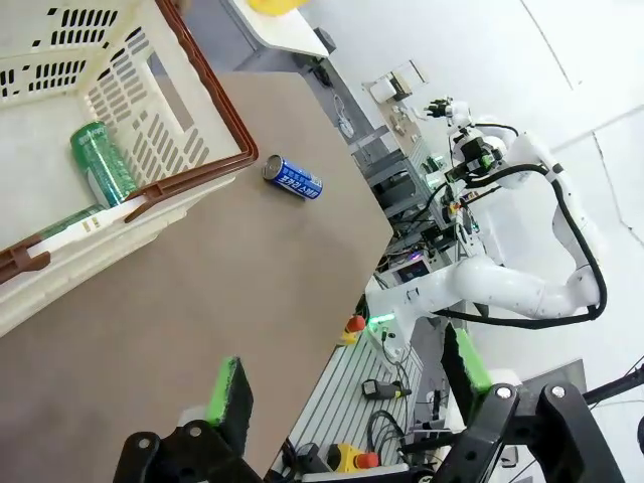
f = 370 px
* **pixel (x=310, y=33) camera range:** 134 centimeters
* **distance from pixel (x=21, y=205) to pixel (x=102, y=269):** 12 centimeters
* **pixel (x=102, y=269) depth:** 36 centimeters
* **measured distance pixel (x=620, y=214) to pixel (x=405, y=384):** 341 centimeters
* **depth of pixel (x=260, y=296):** 57 centimeters
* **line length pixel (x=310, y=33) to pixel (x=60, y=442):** 154 centimeters
